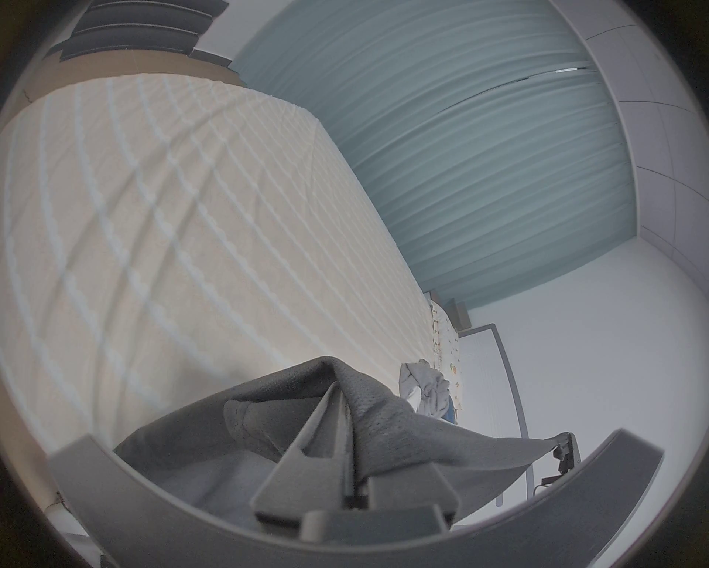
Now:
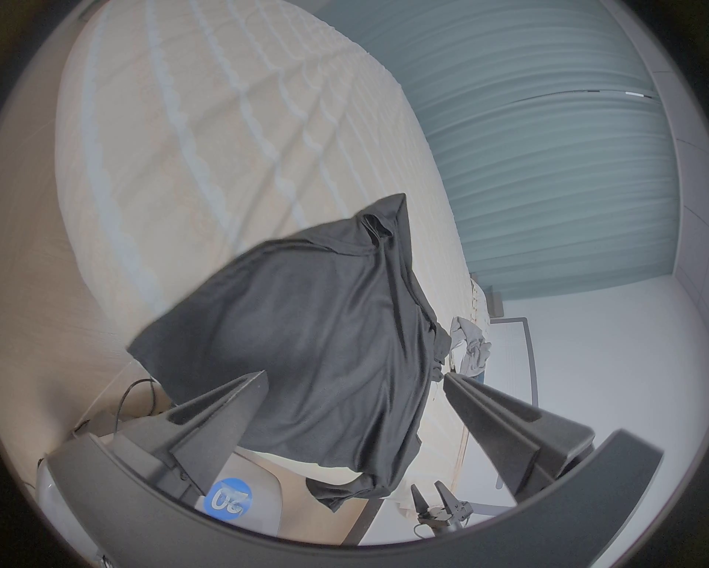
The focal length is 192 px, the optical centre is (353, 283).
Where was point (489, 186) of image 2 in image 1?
[429, 204]
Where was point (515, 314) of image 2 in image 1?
[482, 323]
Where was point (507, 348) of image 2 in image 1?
[480, 360]
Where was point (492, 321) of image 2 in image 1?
[460, 334]
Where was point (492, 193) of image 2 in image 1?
[433, 209]
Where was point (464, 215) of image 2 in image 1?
[409, 237]
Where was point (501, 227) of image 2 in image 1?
[449, 241]
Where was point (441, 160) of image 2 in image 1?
[375, 187]
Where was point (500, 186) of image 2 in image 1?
[440, 201]
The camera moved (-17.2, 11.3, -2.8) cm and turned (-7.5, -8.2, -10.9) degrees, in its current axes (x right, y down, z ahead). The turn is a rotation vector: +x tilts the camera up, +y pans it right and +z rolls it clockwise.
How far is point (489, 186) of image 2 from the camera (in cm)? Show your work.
Match in image 1: (429, 204)
Lens distortion: too large to triangulate
Depth by eye ~ 119.9 cm
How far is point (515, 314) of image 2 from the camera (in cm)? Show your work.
Match in image 1: (482, 323)
Lens distortion: too large to triangulate
Depth by eye ~ 142.9 cm
